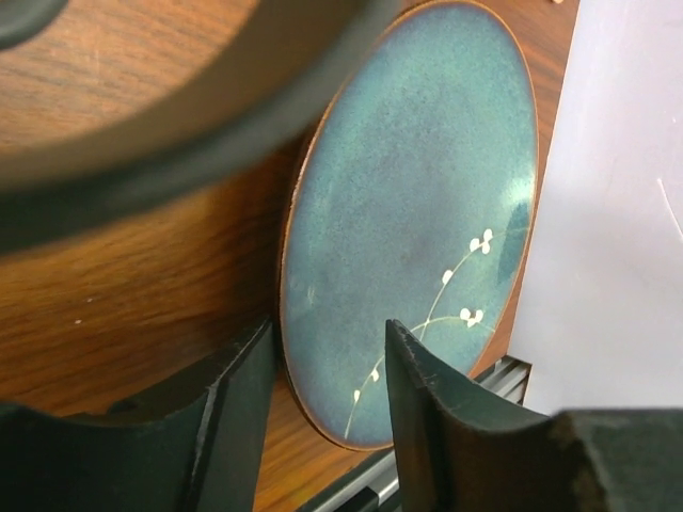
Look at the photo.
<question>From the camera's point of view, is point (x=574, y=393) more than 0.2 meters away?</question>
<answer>yes</answer>
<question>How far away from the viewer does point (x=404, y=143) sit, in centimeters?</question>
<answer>19.2 centimeters</answer>
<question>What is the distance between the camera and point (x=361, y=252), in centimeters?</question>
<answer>19.0 centimeters</answer>
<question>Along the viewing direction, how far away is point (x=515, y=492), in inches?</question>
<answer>1.5 inches</answer>
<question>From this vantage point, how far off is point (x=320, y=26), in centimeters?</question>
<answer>14.9 centimeters</answer>
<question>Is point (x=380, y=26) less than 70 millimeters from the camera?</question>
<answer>no</answer>
